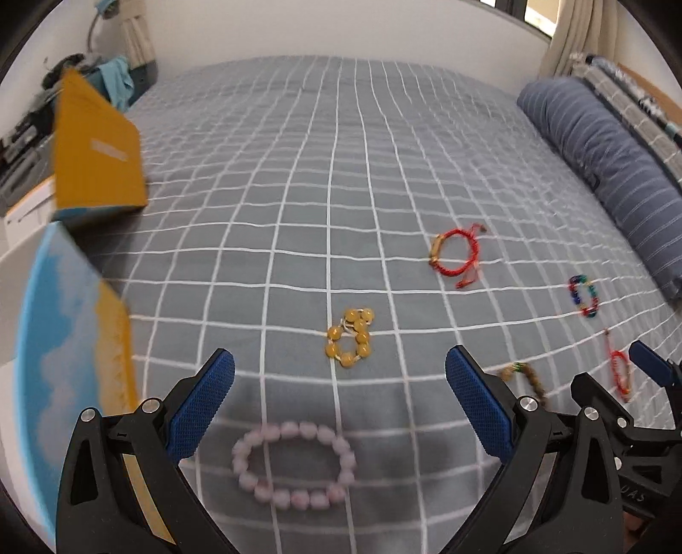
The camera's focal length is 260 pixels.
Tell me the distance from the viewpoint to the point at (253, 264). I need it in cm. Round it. 22
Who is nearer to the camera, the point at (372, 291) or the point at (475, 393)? point at (475, 393)
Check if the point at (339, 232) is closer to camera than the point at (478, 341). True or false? false
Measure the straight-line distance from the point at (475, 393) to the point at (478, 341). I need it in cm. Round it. 13
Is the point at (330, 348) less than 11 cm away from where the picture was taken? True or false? false
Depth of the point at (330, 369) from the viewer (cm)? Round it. 17
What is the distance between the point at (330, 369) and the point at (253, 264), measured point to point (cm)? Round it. 11
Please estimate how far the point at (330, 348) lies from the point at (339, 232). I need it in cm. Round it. 12
